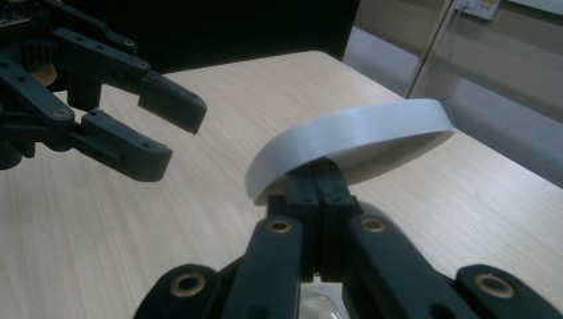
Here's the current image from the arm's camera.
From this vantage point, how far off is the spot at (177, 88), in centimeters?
19.5 cm

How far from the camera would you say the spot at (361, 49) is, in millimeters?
2210 mm

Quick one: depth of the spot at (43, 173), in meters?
0.276 m

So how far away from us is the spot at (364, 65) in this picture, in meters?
2.198 m

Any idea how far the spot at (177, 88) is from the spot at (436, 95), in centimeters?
187.5 cm

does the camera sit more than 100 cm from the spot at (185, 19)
Nope

